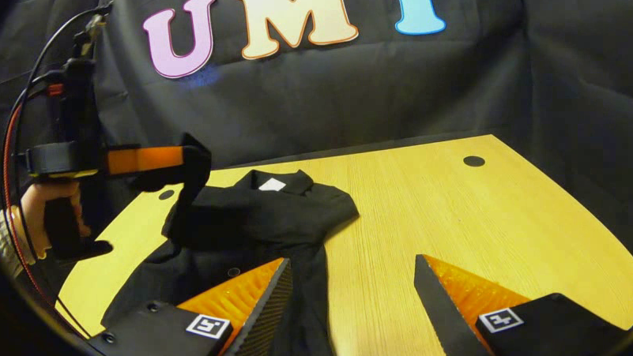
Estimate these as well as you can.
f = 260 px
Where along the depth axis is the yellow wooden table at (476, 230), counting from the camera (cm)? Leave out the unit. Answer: 33.4
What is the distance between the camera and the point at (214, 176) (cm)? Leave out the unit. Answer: 72.8
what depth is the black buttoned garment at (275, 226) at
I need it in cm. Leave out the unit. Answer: 38.2
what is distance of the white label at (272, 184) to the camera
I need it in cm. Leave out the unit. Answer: 59.7
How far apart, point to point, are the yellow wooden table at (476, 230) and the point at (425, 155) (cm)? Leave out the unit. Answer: 29.3
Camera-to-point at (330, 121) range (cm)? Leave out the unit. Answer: 77.9
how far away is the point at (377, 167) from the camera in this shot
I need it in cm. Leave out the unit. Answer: 58.1
